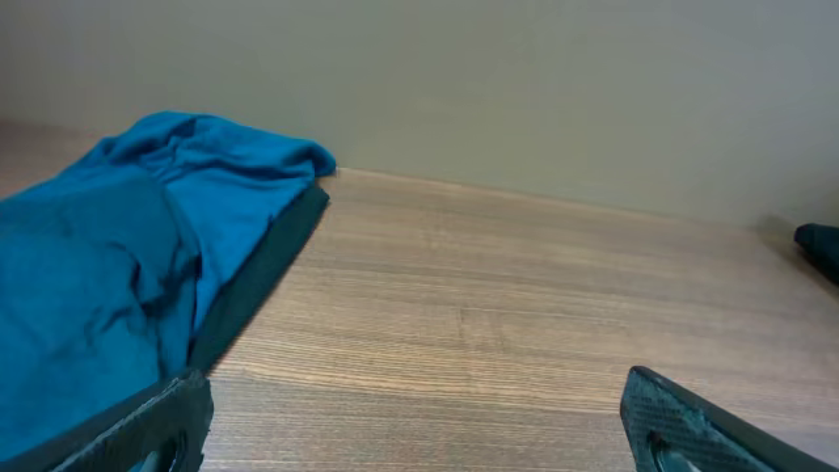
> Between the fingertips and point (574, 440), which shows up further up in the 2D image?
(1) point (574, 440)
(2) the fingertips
(2) the fingertips
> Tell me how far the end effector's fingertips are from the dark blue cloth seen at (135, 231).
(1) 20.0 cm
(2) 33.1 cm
(2) 33.1 cm
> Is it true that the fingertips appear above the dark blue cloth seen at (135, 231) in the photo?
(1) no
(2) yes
(1) no
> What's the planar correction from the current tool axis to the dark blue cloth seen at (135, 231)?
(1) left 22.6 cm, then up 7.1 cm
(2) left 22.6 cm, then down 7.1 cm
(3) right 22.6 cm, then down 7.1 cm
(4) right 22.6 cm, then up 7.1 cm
(2) left 22.6 cm, then down 7.1 cm
